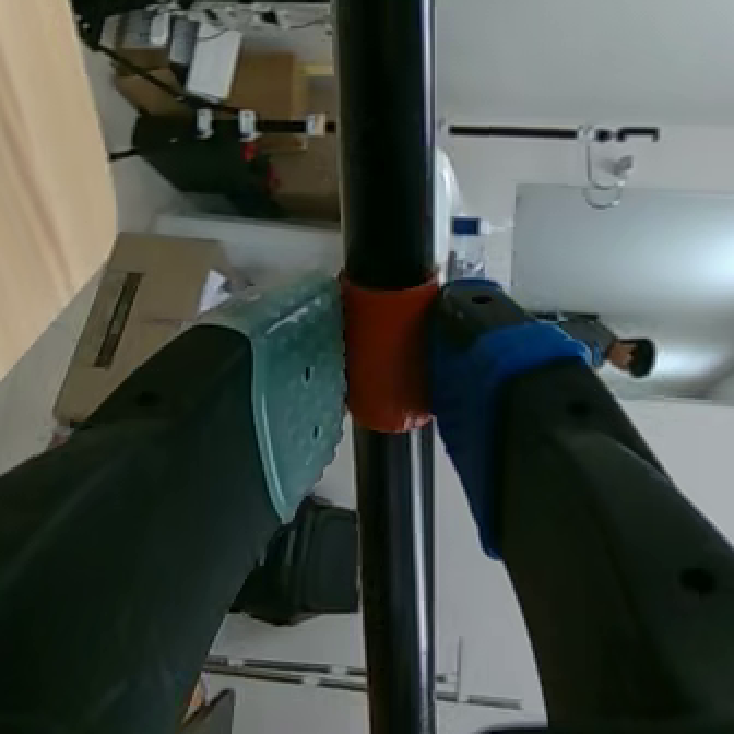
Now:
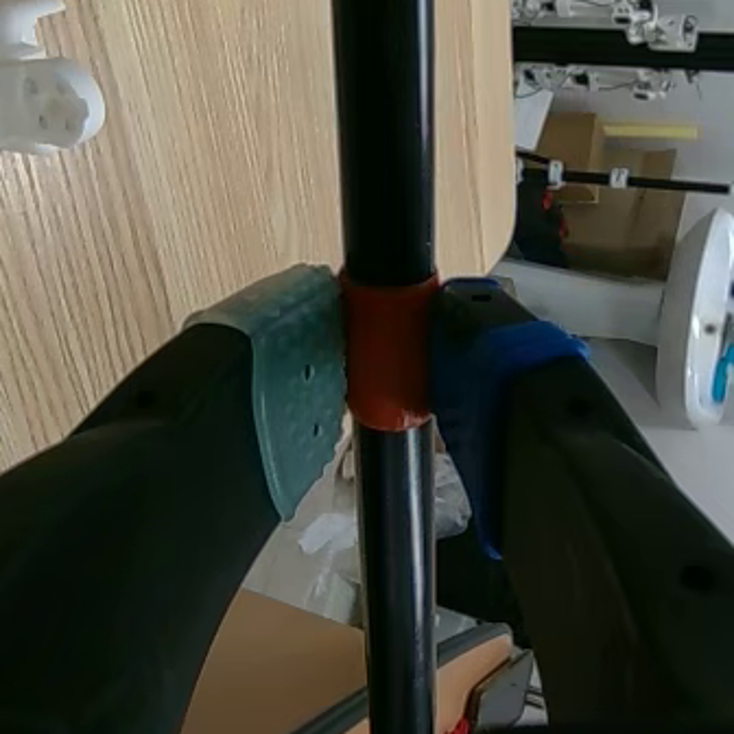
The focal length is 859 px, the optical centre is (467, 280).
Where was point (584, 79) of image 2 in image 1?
[272, 17]
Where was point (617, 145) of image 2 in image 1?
[319, 86]
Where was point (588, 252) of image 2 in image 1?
[300, 201]
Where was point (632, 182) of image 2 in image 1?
[330, 128]
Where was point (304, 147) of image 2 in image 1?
out of view
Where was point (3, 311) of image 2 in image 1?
out of view
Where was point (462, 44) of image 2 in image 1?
out of view
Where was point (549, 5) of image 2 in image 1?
out of view
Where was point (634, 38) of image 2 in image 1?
out of view
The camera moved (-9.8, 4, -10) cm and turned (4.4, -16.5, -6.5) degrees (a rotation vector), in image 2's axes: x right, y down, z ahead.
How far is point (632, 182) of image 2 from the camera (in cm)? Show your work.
Same point in image 1: (330, 128)
Lens distortion: small
With the camera's turn undone = (330, 128) rotated by (-4.4, 16.5, 6.5) degrees = (593, 195)
Parallax in x = 593 - 632 = -39 px
Pixels from centre = 593 - 467 = 126 px
Depth = (focal length * move right - pixels from centre * move ahead) / parallax = (859 * (-9.8) - 126 * (-10)) / (-39) = (-8418.2 - (-1260)) / (-39) = -7158.2 / (-39) = 183.5 cm
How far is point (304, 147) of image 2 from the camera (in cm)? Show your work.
Same point in image 1: out of view, so can't triangulate
Depth ≈ 43.2 cm
